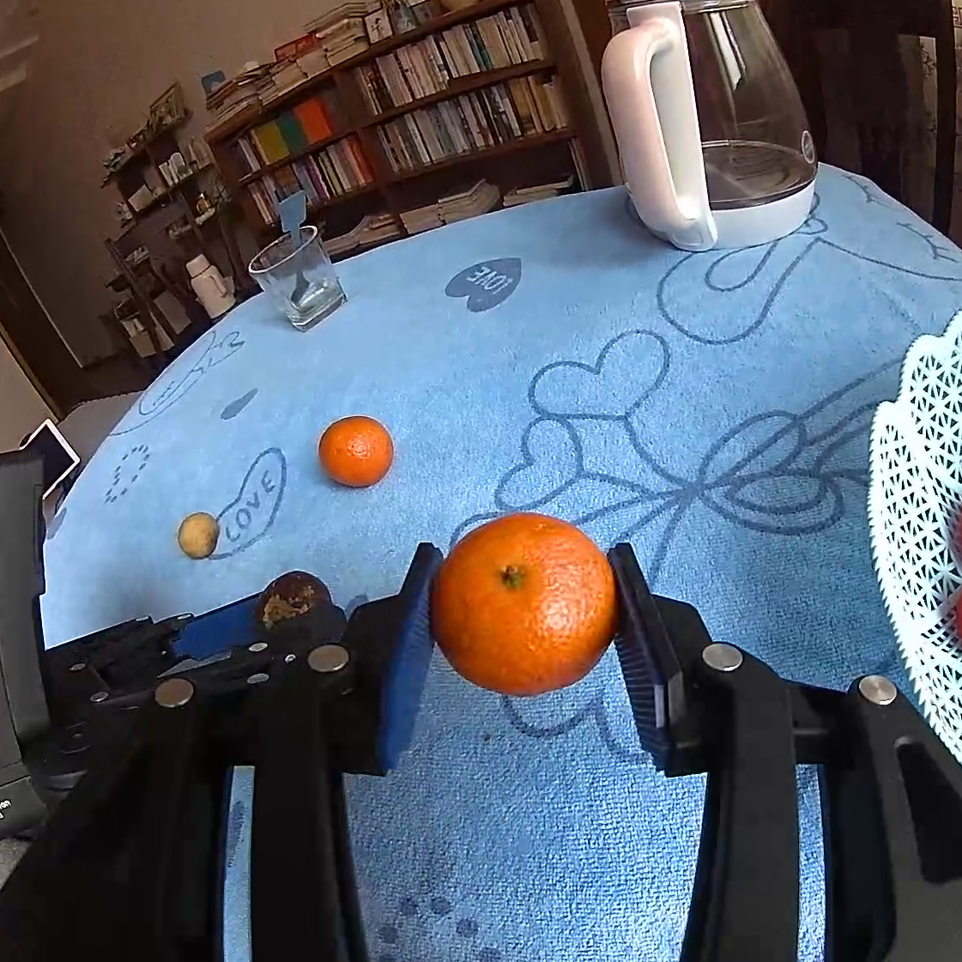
### Test: the fruit at (523,598) width greater than 2 centimetres?
Yes.

### Which object has the greater depth, the fruit at (523,598) or the white handle at (647,79)?
The white handle.

### How far do you reckon the fruit at (523,598) is from the white handle at (647,79)?
Around 26.6 centimetres.

